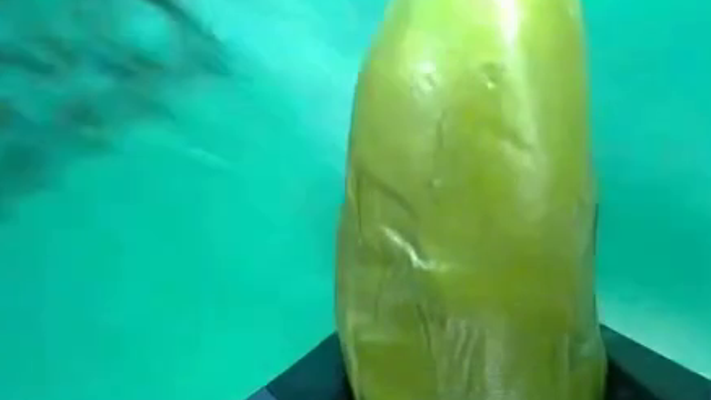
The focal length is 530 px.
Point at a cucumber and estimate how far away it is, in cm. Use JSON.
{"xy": [469, 262], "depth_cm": 7.1}
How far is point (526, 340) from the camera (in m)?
0.073
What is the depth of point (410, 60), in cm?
7.0
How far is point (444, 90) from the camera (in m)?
0.069
